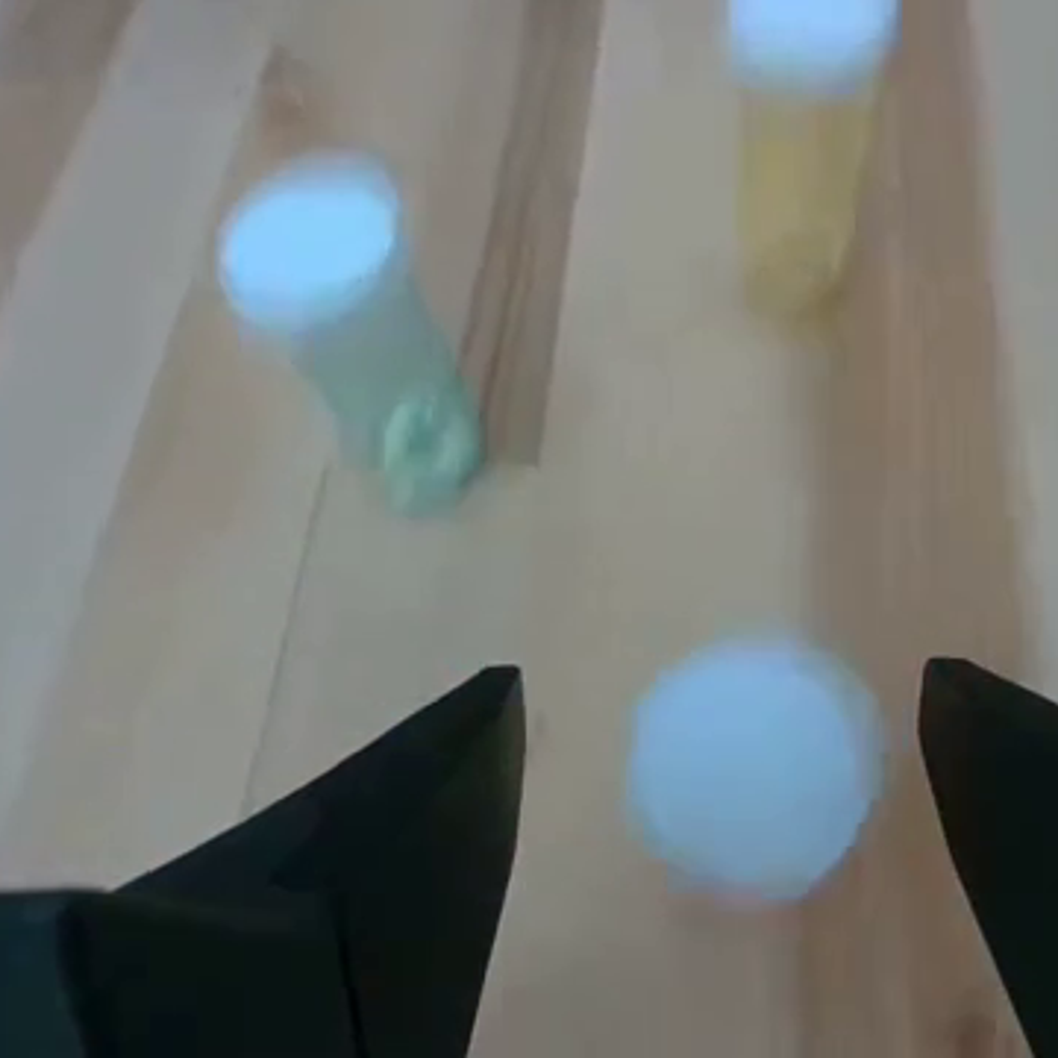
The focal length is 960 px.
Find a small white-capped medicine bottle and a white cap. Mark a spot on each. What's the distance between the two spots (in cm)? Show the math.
Small white-capped medicine bottle: at (321, 292), depth ≈ 13.3 cm
White cap: at (786, 54), depth ≈ 14.6 cm
Gap in the image plane ≈ 7.9 cm
Depth gap = 14.6 - 13.3 = 1.3 cm
Total distance = sqrt(gap in the image plane^2 + depth gap^2) = sqrt(7.9^2 + 1.3^2) = 8.0 cm
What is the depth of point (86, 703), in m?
0.174
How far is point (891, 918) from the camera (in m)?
0.147
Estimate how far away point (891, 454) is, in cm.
18.2
